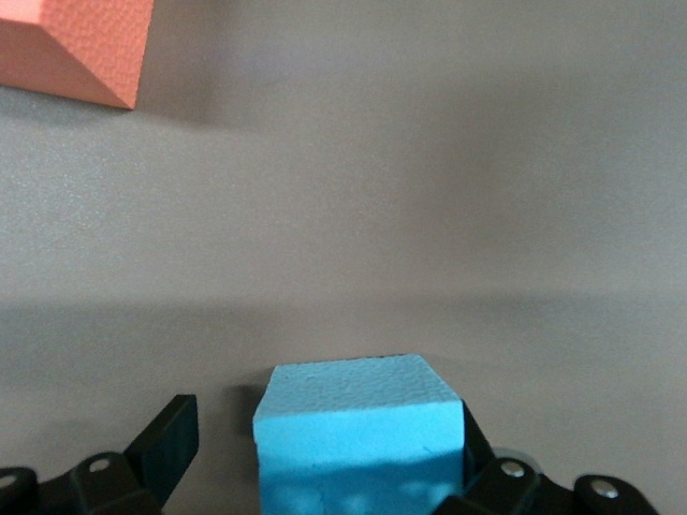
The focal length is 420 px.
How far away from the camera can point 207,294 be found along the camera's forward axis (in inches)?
6.42

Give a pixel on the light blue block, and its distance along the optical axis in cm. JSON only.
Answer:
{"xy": [361, 433], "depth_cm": 11.4}

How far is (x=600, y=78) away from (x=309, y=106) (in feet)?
0.43

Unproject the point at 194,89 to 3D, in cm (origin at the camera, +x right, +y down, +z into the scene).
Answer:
(-5.9, -6.7, 16.1)

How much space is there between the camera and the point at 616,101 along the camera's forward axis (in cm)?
18.4

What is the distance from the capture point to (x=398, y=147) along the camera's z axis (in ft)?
0.56

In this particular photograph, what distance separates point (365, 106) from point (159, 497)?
0.509 feet

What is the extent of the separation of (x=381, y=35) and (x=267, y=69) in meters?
0.05

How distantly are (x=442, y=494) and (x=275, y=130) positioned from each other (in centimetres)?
14.0

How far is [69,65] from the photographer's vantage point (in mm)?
124

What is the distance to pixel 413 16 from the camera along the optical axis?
6.77 inches

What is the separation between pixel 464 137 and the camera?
0.575ft

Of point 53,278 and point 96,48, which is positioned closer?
point 96,48

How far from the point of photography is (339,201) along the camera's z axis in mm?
169

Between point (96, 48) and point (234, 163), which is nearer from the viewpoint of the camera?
point (96, 48)

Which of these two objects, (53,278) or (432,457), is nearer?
(432,457)

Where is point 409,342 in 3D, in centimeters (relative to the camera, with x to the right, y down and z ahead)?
(2.6, 3.4, 17.3)

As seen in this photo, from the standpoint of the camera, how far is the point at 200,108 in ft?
0.53
